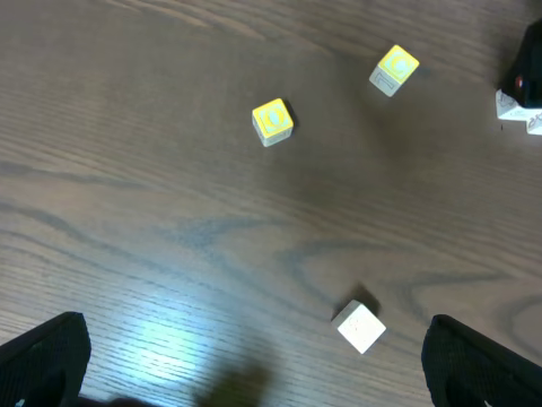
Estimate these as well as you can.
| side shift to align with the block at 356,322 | right: 0.09 m |
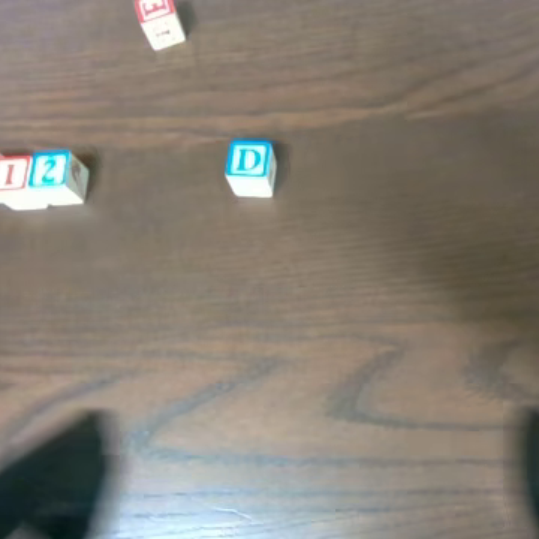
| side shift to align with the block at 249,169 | left: 0.04 m |
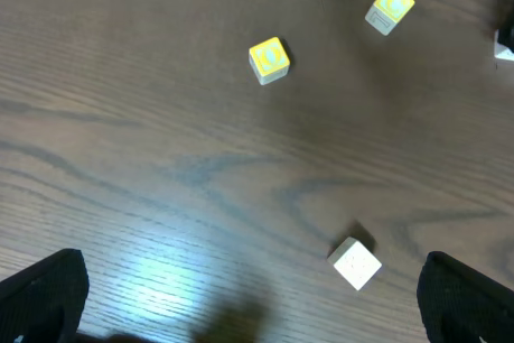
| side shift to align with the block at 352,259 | right: 0.09 m |
